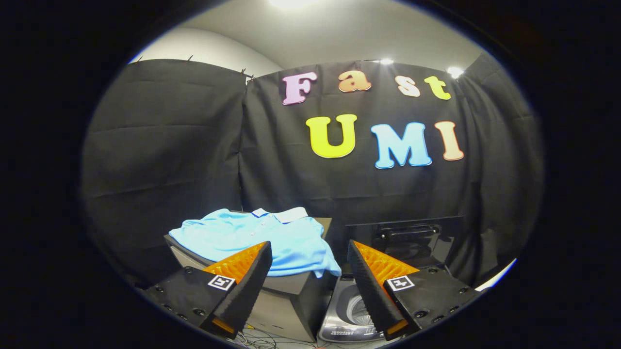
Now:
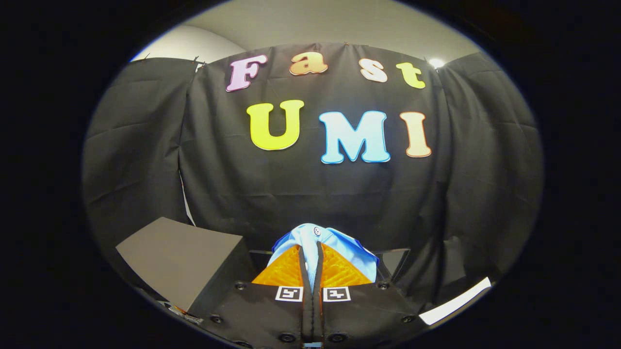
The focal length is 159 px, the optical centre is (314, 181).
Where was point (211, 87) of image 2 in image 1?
[267, 100]
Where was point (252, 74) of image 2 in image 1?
[306, 90]
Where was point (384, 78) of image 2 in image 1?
[417, 93]
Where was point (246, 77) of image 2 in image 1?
[301, 93]
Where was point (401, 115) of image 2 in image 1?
[436, 125]
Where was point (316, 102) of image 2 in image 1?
[366, 116]
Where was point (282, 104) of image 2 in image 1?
[338, 118]
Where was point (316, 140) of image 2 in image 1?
[369, 149]
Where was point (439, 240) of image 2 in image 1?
[477, 234]
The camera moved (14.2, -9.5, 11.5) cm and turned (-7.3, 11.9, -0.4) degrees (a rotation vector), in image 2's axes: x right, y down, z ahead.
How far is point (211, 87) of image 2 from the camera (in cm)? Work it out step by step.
In image 1: (267, 100)
Lens distortion: too large to triangulate
Depth ≈ 67.9 cm
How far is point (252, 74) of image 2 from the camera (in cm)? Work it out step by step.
In image 1: (306, 90)
Lens distortion: too large to triangulate
Depth ≈ 70.6 cm
